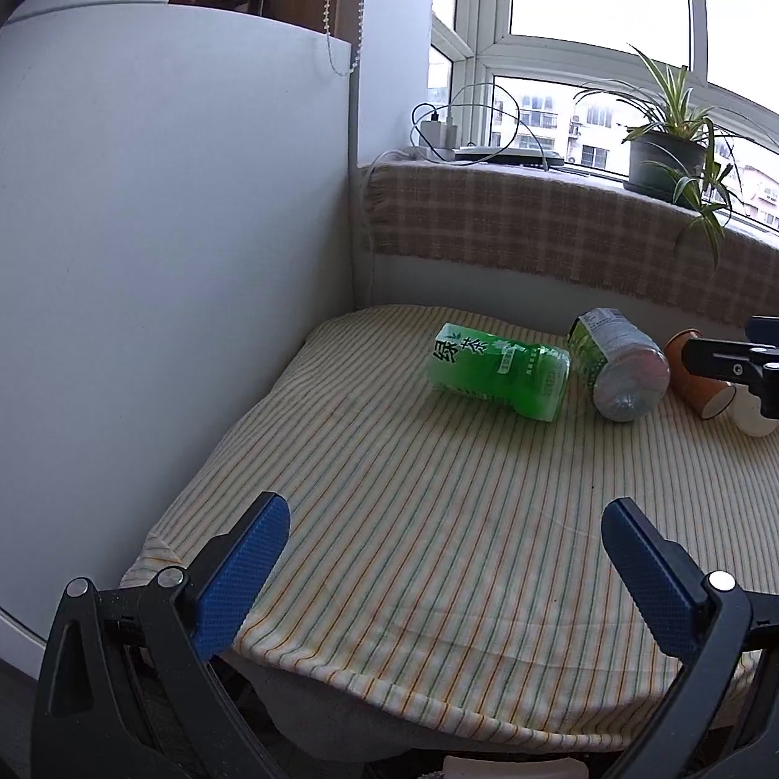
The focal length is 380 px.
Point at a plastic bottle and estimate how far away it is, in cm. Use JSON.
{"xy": [518, 375], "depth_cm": 29.9}
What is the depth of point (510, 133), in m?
0.989
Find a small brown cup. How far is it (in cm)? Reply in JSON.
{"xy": [706, 397], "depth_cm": 31.9}
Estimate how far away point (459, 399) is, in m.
0.347
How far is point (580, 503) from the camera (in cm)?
25.7
